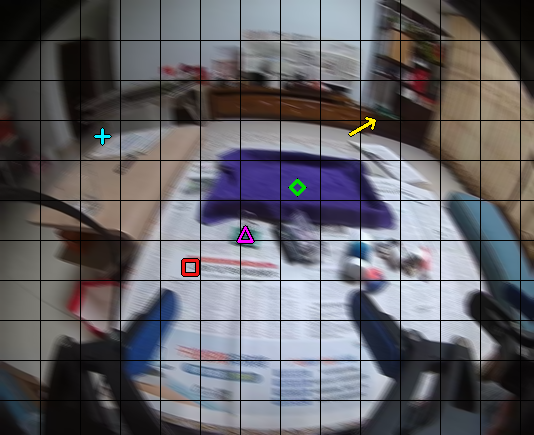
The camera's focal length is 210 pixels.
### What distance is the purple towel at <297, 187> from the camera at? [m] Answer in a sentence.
The purple towel at <297, 187> appears at a camera distance of 0.436 metres.

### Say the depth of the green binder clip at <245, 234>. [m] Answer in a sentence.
In this image, the depth of the green binder clip at <245, 234> is roughly 0.339 metres.

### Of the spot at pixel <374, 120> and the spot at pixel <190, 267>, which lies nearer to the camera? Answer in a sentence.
Of the spot at pixel <374, 120> and the spot at pixel <190, 267>, nearest the camera position is the spot at pixel <190, 267>.

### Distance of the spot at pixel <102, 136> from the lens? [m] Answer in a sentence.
The spot at pixel <102, 136> is at a depth of 1.693 metres.

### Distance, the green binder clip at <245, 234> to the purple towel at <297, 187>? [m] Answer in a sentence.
The direct distance between the green binder clip at <245, 234> and the purple towel at <297, 187> works out to 0.174 metres.

